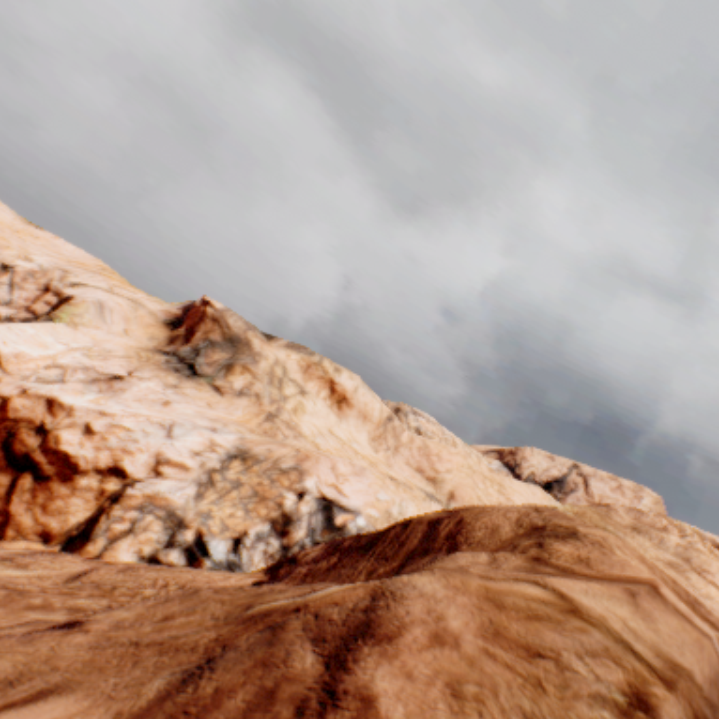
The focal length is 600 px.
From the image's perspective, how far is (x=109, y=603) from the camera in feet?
31.5

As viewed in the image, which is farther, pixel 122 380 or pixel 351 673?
pixel 122 380

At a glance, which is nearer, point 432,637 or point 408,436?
point 432,637

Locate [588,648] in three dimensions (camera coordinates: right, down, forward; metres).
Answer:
(2.28, 2.82, 5.87)

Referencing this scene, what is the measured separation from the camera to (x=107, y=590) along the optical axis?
10.1 m

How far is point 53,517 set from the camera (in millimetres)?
24180

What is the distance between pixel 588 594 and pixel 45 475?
2246 centimetres

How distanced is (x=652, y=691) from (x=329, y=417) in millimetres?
34982

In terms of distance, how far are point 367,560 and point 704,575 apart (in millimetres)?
7709

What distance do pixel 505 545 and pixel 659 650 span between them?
3809 millimetres

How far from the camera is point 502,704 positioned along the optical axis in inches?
190

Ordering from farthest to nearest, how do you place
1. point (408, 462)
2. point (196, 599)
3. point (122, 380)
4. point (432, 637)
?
point (408, 462) → point (122, 380) → point (196, 599) → point (432, 637)

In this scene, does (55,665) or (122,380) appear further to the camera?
(122,380)

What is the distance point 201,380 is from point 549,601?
31.3 m

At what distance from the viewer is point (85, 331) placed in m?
35.9

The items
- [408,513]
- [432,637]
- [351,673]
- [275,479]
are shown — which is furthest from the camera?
[408,513]

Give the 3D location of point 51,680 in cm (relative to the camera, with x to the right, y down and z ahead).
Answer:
(-260, 277, 600)

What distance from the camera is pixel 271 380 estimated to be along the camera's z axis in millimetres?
37364

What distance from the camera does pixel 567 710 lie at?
5218 millimetres

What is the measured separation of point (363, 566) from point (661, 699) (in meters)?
6.47

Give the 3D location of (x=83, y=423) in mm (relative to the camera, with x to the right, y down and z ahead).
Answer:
(-10161, 2301, 24960)

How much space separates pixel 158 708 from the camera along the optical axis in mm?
5332

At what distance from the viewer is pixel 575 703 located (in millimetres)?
5293
